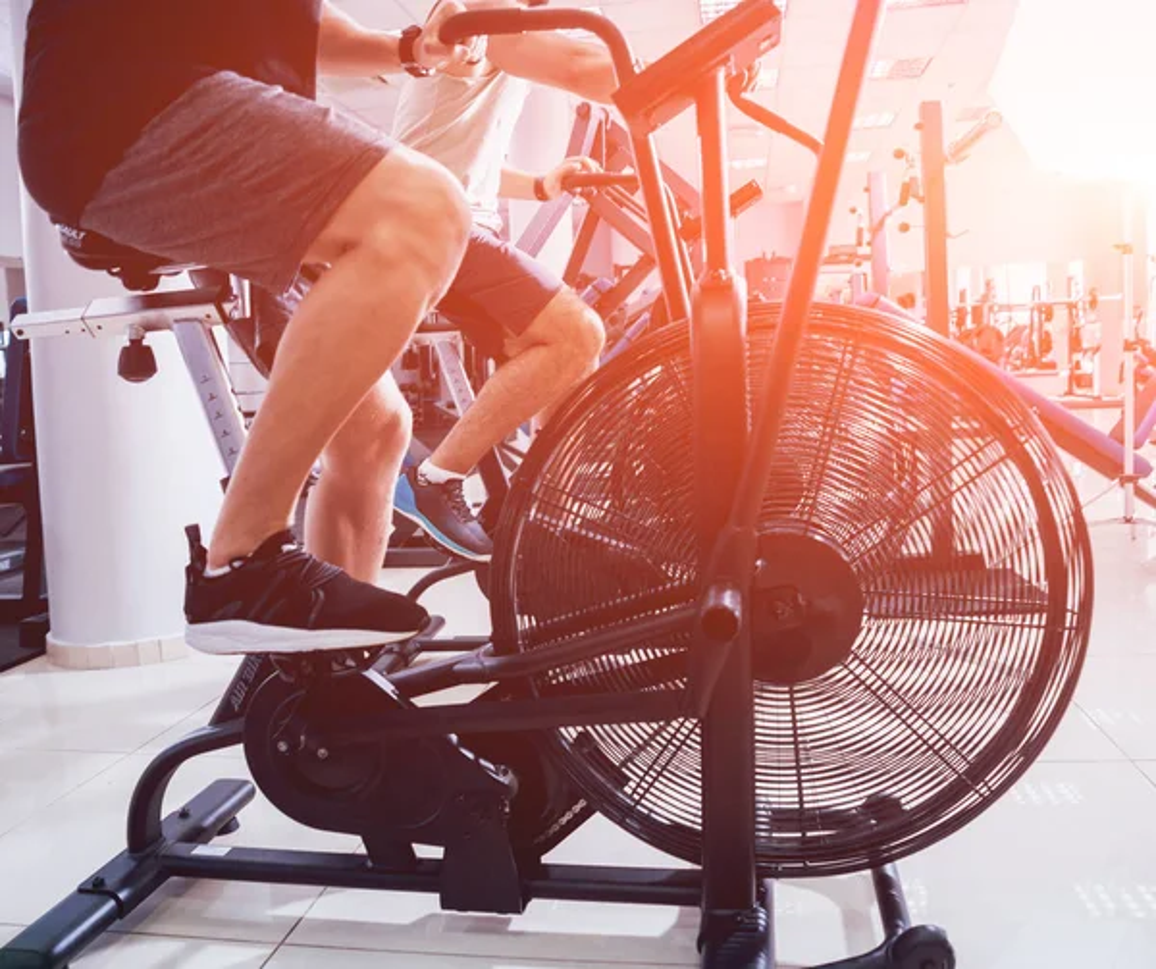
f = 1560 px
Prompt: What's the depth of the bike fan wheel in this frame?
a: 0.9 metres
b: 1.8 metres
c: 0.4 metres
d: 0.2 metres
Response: b: 1.8 metres

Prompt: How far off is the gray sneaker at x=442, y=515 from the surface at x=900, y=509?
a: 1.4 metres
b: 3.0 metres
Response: a: 1.4 metres

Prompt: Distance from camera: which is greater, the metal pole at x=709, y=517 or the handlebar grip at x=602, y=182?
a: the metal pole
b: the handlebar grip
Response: b: the handlebar grip

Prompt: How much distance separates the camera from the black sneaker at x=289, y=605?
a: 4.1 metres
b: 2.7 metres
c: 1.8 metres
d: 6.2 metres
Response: c: 1.8 metres

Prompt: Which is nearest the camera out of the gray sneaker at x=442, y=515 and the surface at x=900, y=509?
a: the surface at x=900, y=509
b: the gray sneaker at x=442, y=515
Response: a: the surface at x=900, y=509

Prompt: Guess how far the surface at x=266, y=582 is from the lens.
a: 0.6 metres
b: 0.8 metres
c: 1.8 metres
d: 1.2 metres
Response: c: 1.8 metres

